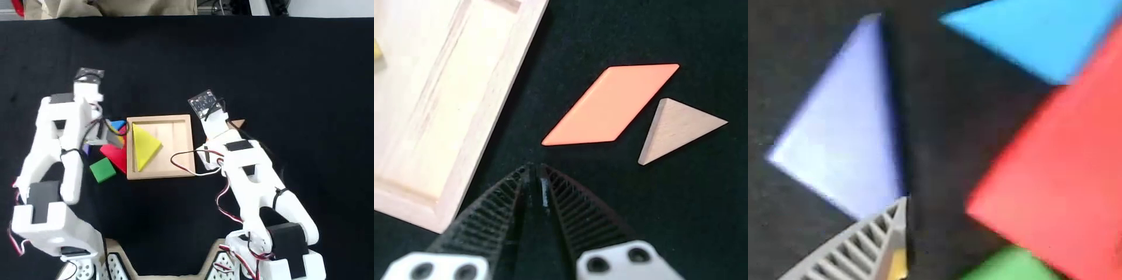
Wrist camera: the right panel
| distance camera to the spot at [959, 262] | 150 mm |
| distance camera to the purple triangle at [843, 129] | 129 mm |
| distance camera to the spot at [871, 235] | 111 mm |
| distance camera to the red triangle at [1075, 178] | 125 mm |
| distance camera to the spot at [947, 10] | 121 mm |
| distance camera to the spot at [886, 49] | 125 mm |
